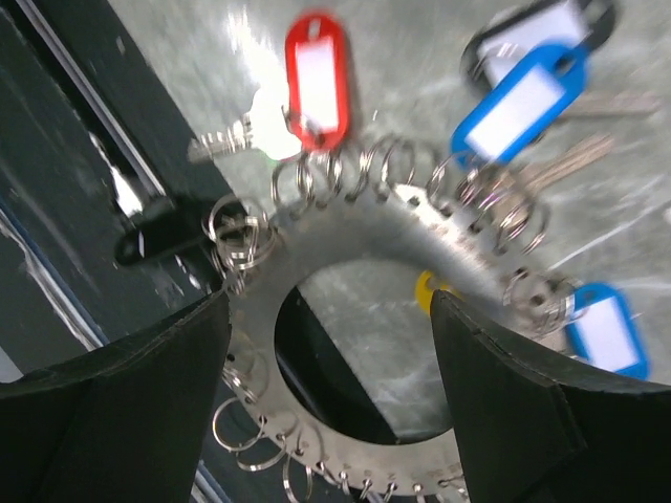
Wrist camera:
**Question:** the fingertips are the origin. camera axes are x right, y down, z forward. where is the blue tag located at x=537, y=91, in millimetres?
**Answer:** [67, -69, -19]

